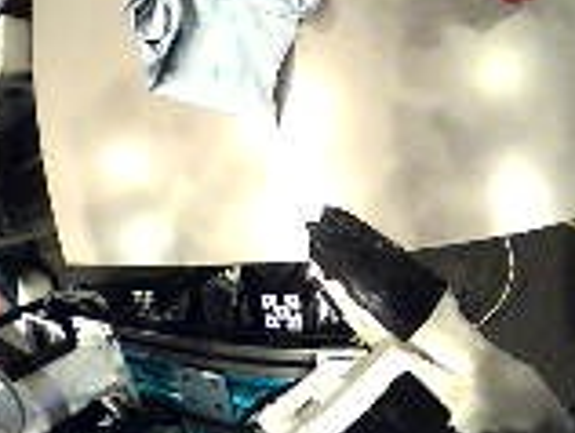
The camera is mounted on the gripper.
the spot at column 402, row 16 depth estimate (centimetres) ... 26
the spot at column 387, row 67 observed depth (centimetres) ... 28
the spot at column 289, row 20 depth from viewpoint (centimetres) ... 29
farther one between the spot at column 16, row 358 and the spot at column 238, row 34 ... spot at column 16, row 358
point-to-point distance the spot at column 289, row 20–the spot at column 154, row 416 (centimetres) ... 65
the spot at column 172, row 336 z-depth (centimetres) ... 36
distance from camera to the spot at column 154, row 416 (centimetres) ... 39
